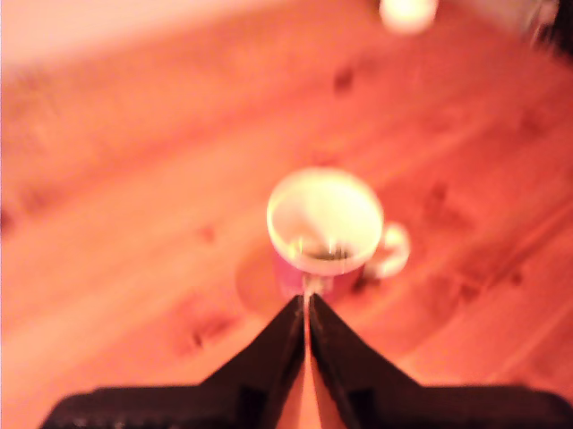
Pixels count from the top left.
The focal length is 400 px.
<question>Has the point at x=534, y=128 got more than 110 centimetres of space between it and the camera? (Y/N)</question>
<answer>N</answer>
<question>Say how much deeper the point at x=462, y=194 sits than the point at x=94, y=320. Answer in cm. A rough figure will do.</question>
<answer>10</answer>
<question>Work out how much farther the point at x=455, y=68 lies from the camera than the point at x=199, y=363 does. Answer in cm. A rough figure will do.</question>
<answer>24</answer>
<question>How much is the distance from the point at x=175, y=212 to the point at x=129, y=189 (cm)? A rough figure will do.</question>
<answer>5</answer>
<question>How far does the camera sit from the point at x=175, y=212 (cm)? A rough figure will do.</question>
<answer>38</answer>
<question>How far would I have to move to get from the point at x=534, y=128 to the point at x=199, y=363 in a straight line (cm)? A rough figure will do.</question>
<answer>45</answer>
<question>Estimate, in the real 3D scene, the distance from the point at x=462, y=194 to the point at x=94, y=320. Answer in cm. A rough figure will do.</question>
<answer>36</answer>
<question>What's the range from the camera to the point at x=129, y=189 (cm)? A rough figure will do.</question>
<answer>39</answer>
